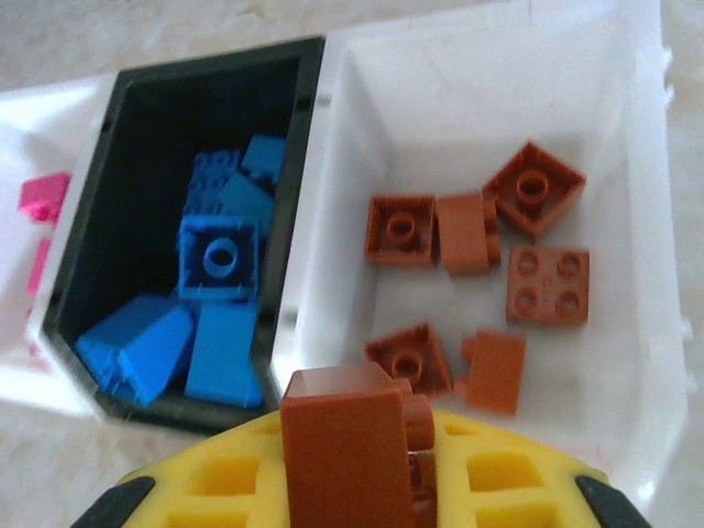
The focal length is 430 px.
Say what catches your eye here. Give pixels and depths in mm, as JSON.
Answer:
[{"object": "white tray", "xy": [461, 100], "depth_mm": 199}, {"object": "orange-brown lego", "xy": [341, 441], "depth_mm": 60}]

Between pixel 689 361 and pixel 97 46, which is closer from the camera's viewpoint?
pixel 689 361

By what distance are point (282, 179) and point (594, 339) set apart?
0.461 ft

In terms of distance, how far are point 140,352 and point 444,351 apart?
0.139m

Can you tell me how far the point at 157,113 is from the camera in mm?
236

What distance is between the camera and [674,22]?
0.702 ft

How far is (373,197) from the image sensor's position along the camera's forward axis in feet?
0.697

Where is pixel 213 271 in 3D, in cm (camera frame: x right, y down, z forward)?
(-5.8, 0.1, 18.0)

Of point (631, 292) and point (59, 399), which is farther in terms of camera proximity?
point (59, 399)

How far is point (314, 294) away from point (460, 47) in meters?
0.112

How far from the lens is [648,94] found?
133 millimetres

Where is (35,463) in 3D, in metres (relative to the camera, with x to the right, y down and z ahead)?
(-0.204, 0.125, 0.275)

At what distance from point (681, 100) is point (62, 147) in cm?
36.8

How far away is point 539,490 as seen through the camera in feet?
0.193

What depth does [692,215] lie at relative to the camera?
0.189m

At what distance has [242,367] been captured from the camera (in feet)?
0.582

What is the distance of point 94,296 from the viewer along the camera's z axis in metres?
0.206

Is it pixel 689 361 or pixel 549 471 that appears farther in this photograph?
pixel 689 361
